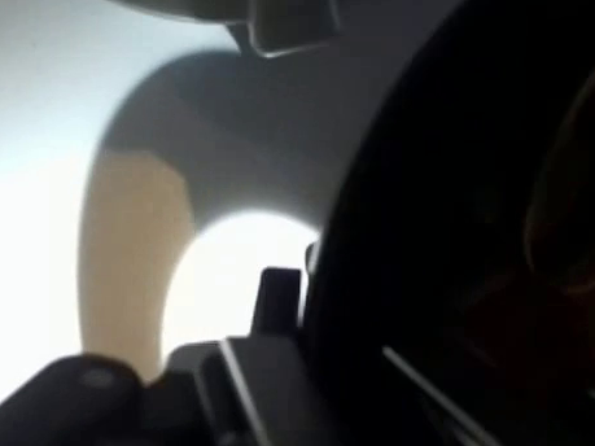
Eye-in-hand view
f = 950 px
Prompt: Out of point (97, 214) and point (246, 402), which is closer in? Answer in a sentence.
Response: Of point (97, 214) and point (246, 402), the lower depth value goes to point (246, 402).

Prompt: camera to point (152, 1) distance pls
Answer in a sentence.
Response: The distance from the camera to point (152, 1) is 19.9 cm.

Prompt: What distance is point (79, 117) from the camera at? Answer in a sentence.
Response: Judging by eye, point (79, 117) is 21.3 cm from the camera.

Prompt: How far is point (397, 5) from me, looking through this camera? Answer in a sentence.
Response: Judging by eye, point (397, 5) is 21.8 cm from the camera.

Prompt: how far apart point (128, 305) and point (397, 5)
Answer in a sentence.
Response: As the crow flies, point (128, 305) to point (397, 5) is 9.4 cm.

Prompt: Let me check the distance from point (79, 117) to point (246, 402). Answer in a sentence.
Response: In the real scene, point (79, 117) and point (246, 402) are separated by 12.1 cm, point to point.

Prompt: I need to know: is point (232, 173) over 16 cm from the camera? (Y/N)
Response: Y.

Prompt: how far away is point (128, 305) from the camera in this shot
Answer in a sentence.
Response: The camera sees point (128, 305) at a depth of 22.9 cm.

